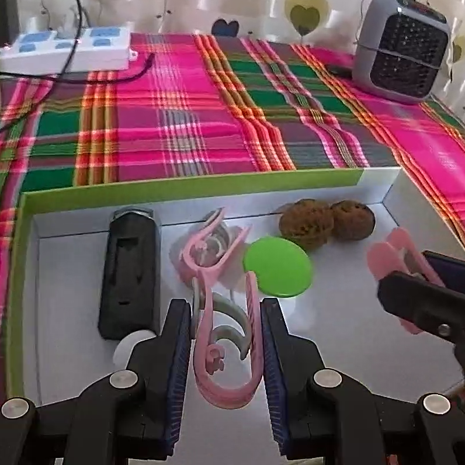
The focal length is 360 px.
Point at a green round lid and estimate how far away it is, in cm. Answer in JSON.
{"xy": [280, 263], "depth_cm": 16.3}
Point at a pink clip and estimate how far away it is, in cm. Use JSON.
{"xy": [393, 254], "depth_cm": 14.2}
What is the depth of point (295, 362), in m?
0.085
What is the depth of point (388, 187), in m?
0.241
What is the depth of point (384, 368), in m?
0.163
